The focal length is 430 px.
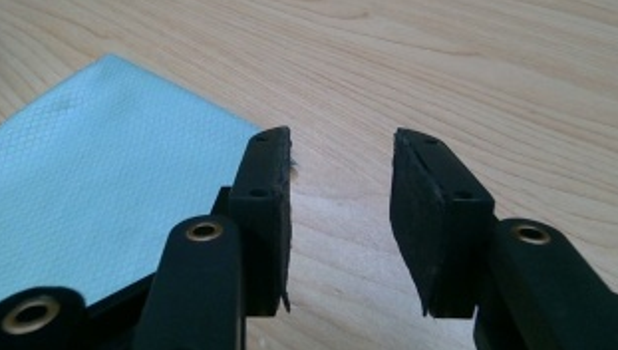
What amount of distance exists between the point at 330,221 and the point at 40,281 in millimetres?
109

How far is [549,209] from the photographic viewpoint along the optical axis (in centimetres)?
16.1

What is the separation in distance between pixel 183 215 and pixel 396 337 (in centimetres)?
9.0

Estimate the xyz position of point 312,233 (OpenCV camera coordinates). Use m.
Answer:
(0.002, 0.022, 0.165)

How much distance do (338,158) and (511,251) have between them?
12.0 centimetres

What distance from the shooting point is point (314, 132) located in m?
0.193

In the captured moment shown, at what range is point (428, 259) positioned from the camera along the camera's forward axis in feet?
0.265

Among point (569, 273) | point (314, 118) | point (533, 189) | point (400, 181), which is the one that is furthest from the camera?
point (314, 118)

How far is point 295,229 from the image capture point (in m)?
0.166

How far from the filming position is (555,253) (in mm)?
66

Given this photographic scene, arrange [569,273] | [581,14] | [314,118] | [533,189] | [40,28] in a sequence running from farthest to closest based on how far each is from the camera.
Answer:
1. [40,28]
2. [581,14]
3. [314,118]
4. [533,189]
5. [569,273]

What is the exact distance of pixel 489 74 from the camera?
0.205m

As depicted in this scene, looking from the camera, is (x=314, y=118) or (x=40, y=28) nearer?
(x=314, y=118)

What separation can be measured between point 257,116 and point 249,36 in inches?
2.44

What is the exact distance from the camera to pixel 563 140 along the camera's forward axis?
0.179 m

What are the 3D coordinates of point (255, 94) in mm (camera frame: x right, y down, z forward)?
(-26, -40, 211)

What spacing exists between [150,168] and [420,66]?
136mm

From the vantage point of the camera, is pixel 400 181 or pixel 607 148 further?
pixel 607 148

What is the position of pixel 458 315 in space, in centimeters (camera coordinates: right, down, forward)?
(2.7, 2.6, 8.1)

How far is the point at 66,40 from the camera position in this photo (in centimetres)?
25.1

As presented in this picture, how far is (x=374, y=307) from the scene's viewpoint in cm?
14.7

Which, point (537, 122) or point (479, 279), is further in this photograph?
point (537, 122)

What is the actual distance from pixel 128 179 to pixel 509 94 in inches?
6.83
